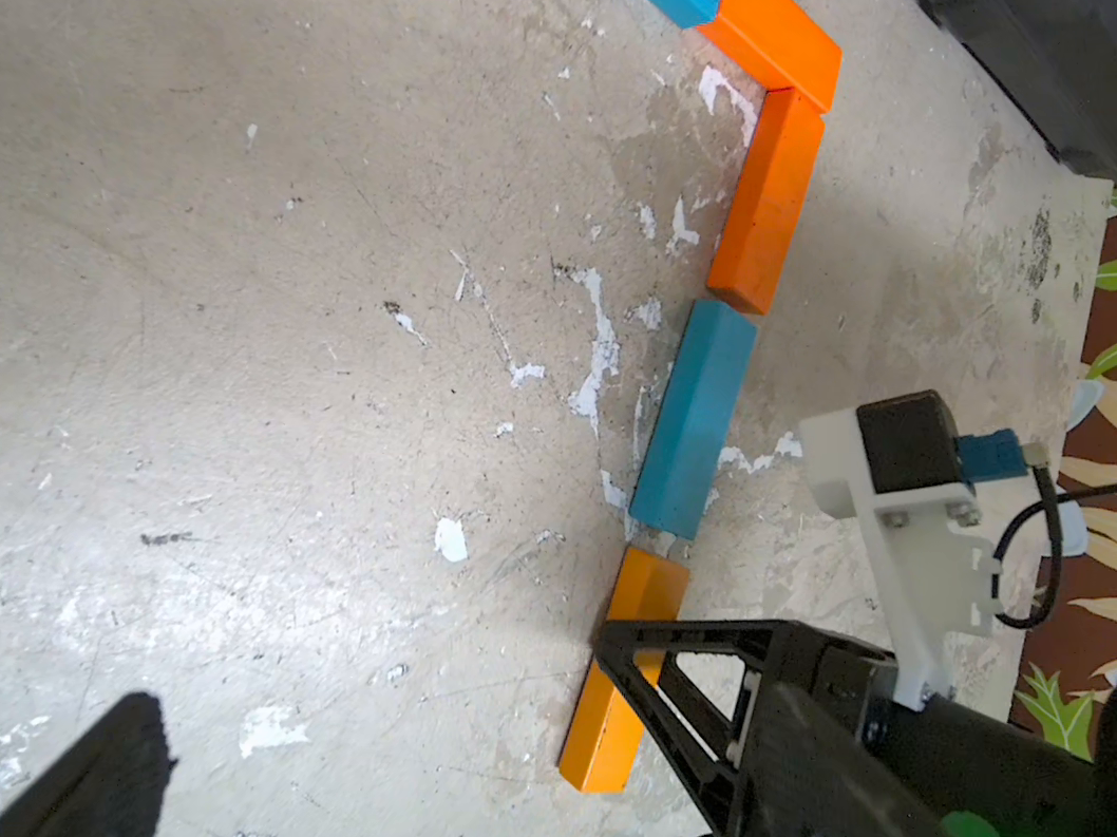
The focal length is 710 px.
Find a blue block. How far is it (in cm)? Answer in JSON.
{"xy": [692, 423], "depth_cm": 28.8}
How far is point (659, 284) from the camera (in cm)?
28.9
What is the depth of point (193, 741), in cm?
19.5
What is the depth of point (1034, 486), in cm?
23.1
